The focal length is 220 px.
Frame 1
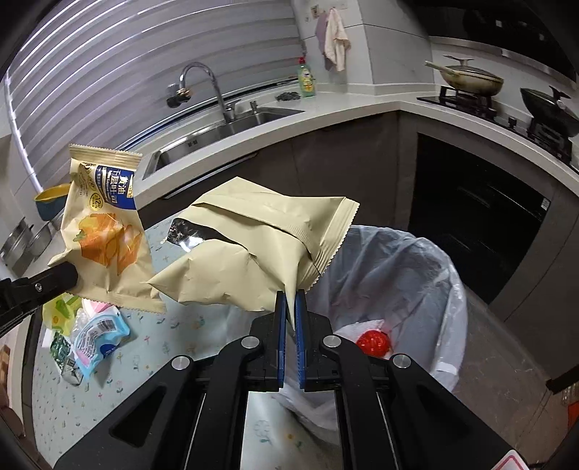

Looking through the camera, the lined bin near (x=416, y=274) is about 28.0 cm away.
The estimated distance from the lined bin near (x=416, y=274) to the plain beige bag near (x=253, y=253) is 25.1 cm.
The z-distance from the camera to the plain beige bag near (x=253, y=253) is 13.1 cm.
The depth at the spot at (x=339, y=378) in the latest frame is 6.4 cm.
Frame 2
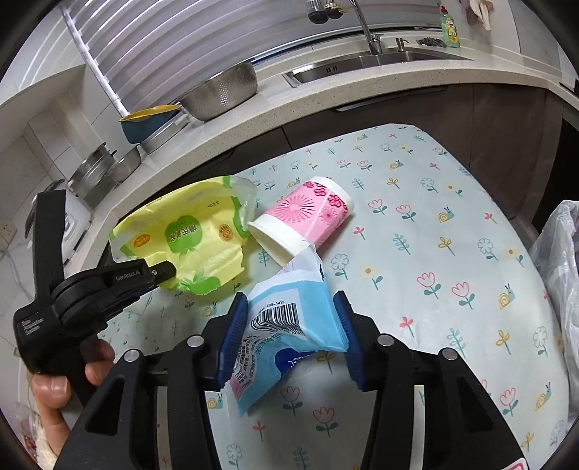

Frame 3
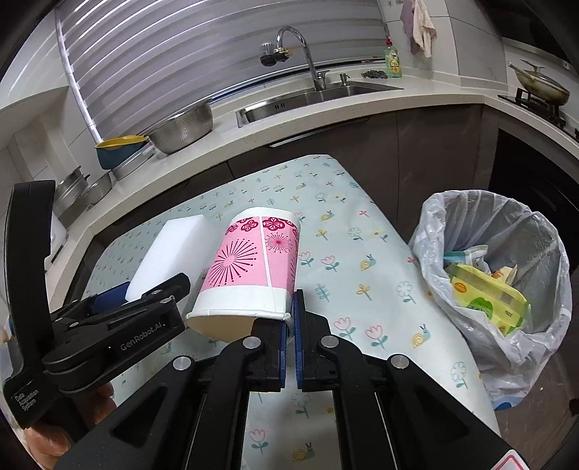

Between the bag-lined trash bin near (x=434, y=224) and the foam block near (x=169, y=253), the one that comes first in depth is the foam block.
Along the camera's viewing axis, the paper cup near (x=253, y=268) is 11.7 cm out.
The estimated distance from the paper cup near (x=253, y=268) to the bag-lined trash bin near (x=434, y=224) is 19.2 cm.
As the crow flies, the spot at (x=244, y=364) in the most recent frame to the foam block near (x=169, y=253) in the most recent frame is 13.7 cm.
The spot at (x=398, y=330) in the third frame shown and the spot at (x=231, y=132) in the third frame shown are 60.3 cm apart.
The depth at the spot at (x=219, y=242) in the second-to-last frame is 21.5 cm.
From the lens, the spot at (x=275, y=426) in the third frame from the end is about 15.0 cm away.
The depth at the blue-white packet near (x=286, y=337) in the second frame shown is 11.1 cm.
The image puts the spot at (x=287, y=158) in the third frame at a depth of 55.8 cm.
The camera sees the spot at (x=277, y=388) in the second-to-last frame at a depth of 14.6 cm.
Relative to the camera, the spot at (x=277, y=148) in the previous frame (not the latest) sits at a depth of 44.2 cm.
